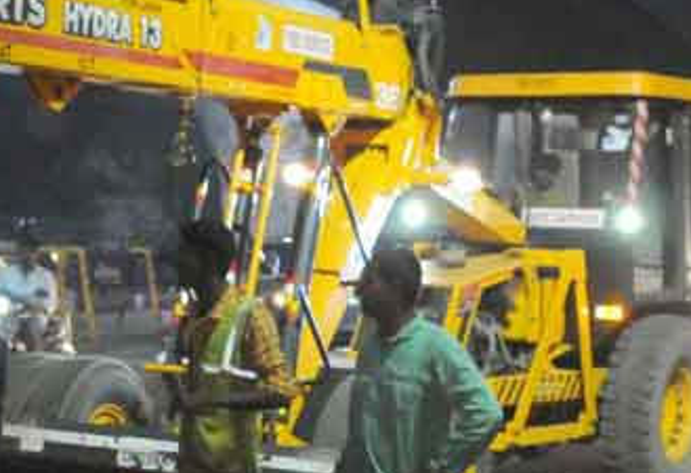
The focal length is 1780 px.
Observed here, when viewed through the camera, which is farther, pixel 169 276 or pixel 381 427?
pixel 169 276

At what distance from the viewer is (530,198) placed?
14.3 metres

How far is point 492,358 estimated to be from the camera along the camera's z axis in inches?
470

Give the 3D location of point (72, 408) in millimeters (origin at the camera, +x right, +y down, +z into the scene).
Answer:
(-1520, 958, 9811)

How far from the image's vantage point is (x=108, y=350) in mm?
27544

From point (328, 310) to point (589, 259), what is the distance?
321 cm

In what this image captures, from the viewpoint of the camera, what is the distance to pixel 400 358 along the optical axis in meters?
6.51

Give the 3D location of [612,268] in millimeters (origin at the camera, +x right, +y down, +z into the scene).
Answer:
(2026, 248, 13852)

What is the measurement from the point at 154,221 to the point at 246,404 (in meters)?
44.2

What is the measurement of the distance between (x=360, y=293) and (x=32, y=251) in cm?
1080

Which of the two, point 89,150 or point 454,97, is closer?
point 454,97

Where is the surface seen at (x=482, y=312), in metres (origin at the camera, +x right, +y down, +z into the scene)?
(0.91, 0.51, 12.08)

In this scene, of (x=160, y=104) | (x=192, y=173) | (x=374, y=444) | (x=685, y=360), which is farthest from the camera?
(x=160, y=104)

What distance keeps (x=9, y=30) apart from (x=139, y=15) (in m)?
0.98

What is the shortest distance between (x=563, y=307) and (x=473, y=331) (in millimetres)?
1046

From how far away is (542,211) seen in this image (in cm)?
1428

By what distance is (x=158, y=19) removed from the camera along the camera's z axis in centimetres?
885

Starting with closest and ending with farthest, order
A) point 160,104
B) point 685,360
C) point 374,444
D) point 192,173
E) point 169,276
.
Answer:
point 374,444, point 192,173, point 685,360, point 169,276, point 160,104

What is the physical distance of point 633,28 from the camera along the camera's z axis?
47.5 metres

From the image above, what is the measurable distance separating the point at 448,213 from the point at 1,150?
4859 cm

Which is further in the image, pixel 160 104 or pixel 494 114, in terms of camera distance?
pixel 160 104

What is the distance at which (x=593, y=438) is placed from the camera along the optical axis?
43.3ft

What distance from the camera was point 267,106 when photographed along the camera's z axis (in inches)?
395
